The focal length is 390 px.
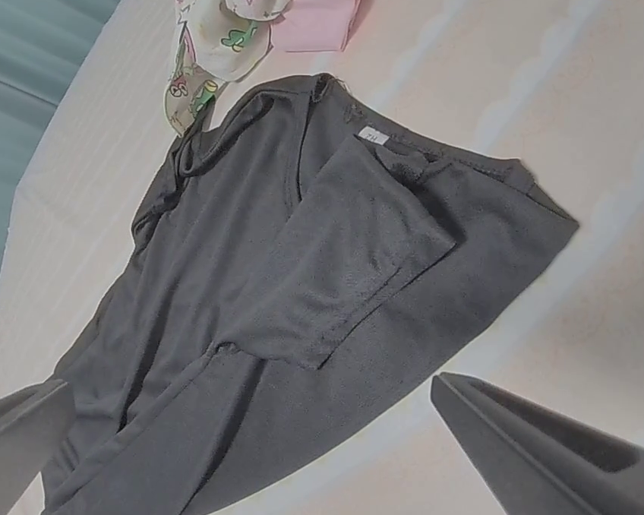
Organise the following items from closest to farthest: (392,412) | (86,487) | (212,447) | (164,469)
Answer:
(392,412) < (212,447) < (164,469) < (86,487)

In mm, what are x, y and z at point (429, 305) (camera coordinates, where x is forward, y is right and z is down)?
(189, 51, 23)

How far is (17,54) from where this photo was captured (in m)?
1.124

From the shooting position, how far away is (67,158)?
75.2cm

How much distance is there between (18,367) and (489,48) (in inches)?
33.92

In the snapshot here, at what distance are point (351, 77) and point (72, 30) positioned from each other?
154.1 cm

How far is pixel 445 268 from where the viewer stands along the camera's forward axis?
0.187 meters

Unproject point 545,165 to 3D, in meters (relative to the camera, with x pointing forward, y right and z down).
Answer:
(0.176, 0.108, -0.040)

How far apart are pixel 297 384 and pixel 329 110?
0.598 ft

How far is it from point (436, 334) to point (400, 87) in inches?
5.95

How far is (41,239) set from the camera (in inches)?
28.30

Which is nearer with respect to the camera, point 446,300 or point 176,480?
point 446,300

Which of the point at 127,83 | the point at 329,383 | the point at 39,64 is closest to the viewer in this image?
the point at 329,383

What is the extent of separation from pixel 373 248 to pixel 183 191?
0.229 m

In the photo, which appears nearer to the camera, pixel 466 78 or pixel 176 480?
pixel 466 78

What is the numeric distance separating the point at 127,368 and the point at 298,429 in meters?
0.212

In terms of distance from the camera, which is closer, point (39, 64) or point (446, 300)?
point (446, 300)

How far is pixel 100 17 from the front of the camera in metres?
1.200

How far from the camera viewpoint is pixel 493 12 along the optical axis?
20.4 cm

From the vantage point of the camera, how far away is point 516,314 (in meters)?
0.171

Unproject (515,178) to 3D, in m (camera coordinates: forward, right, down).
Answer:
(0.177, 0.091, -0.034)

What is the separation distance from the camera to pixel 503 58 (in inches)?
7.78

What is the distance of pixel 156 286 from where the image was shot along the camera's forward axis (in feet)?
1.142
